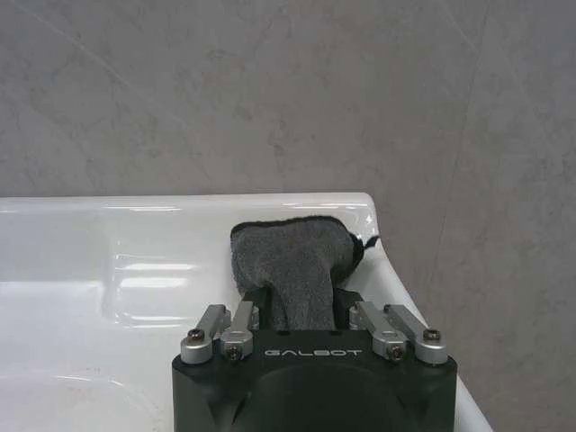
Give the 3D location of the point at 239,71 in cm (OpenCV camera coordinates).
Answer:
(-3.2, -11.0, 26.3)

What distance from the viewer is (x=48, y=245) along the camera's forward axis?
0.28 metres

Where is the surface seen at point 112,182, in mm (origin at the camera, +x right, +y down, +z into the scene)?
(-141, -30, 291)

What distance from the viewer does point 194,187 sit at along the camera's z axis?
0.977 ft

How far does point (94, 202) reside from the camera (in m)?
0.28

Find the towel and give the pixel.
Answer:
(292, 253)

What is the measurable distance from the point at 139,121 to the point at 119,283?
129 millimetres

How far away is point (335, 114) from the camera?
28.2 centimetres

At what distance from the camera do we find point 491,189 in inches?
12.65

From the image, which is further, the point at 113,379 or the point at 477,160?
the point at 477,160

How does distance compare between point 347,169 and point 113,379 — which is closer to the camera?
point 113,379

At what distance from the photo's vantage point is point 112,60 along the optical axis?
25.3cm

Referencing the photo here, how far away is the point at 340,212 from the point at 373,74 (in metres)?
0.11

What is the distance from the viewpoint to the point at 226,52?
10.11 inches

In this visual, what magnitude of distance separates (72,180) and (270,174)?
16.3cm

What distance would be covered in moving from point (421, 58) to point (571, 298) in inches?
12.48

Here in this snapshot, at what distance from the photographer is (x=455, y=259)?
1.153ft

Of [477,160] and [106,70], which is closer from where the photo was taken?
[106,70]
